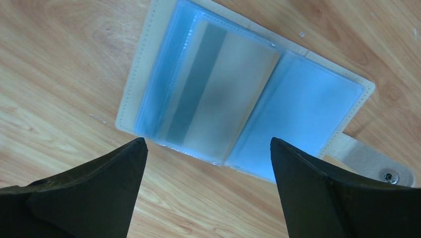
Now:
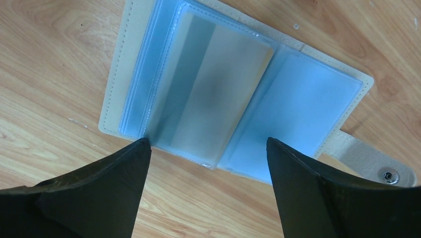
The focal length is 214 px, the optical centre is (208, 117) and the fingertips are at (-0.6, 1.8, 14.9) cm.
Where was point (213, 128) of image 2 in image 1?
[221, 129]
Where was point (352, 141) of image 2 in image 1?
[355, 144]
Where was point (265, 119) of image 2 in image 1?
[270, 121]
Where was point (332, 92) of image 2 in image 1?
[335, 96]
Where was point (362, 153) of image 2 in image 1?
[364, 155]
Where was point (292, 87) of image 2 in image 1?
[297, 90]
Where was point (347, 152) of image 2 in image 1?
[350, 155]
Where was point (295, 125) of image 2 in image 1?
[298, 127]
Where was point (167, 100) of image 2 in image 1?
[180, 101]
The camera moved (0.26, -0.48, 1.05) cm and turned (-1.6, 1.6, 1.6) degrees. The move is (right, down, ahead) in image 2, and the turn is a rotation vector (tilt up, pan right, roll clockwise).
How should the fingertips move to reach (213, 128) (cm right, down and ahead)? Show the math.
Same point in image 1: (221, 129)
Lens distortion: small
Corrected for the turn = (221, 129) rotated by (1.6, -1.6, -1.6) degrees = (215, 123)
Disparity in y = 123 − 128 = -5 px, too small to triangulate
Estimated depth ≈ 14.4 cm
Right of the camera = (x − centre x) × depth / focal length = (213 − 208) × 14.4 / 214 = 0.3 cm
Down from the camera = (y − centre y) × depth / focal length = (128 − 117) × 14.4 / 214 = 0.7 cm
From the fingertips = (right, down, depth) − fingertips = (0.3, 0.7, 14.4) − (-0.6, 1.8, 14.9) = (0.9, -1.1, -0.5) cm
Between the fingers? maybe
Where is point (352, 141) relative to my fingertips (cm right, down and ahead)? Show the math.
Same point in image 1: (355, 144)
Lens distortion: small
Corrected for the turn = (355, 144) rotated by (1.6, -1.6, -1.6) degrees = (347, 134)
Disparity in y = 134 − 141 = -7 px, too small to triangulate
Estimated depth ≈ 15.7 cm
Right of the camera = (x − centre x) × depth / focal length = (352 − 208) × 15.7 / 214 = 10.6 cm
Down from the camera = (y − centre y) × depth / focal length = (141 − 117) × 15.7 / 214 = 1.8 cm
From the fingertips = (right, down, depth) − fingertips = (10.6, 1.8, 15.7) − (-0.6, 1.8, 14.9) = (11.2, 0.0, 0.8) cm
Between the fingers? no
